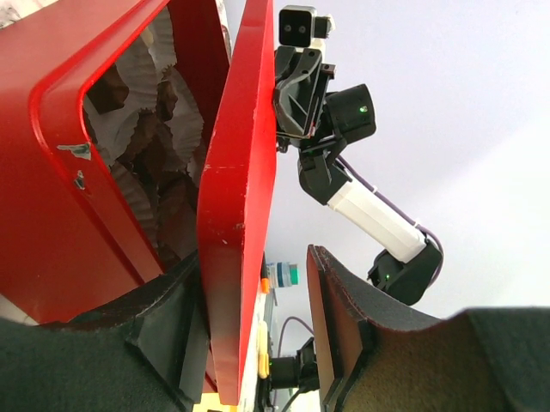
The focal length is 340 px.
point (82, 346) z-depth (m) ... 0.05
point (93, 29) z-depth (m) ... 0.12
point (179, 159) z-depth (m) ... 0.27
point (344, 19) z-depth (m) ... 0.73
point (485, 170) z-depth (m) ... 0.84
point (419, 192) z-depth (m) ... 0.87
